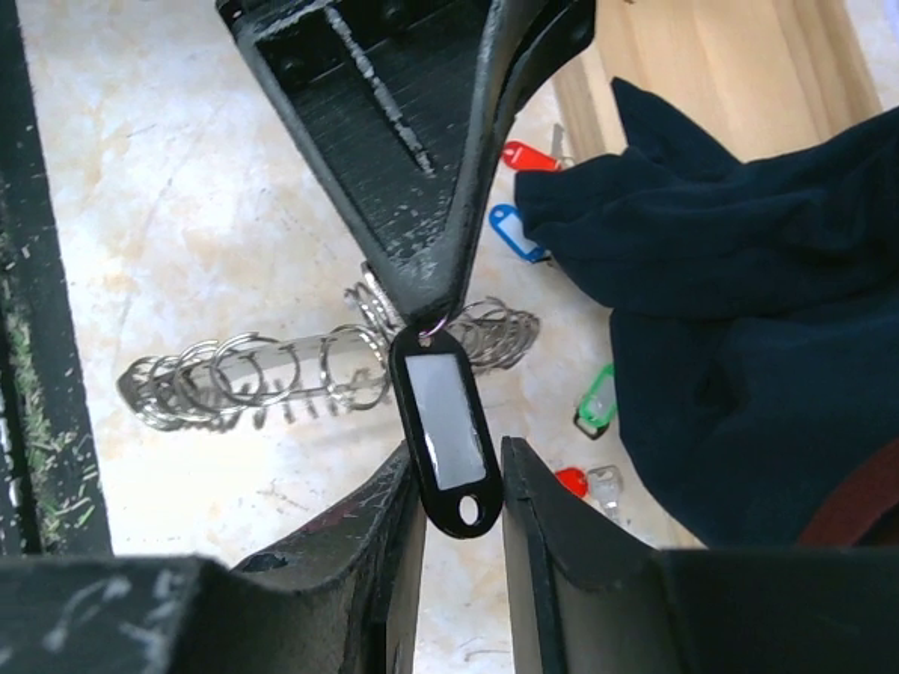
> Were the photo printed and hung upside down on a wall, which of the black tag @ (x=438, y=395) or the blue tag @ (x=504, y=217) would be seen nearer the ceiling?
The black tag.
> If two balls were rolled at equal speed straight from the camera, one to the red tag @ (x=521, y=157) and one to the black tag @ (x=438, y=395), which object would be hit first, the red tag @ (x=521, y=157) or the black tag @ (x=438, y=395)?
The black tag.
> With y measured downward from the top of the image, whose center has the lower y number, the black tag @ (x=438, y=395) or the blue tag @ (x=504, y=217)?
The blue tag.
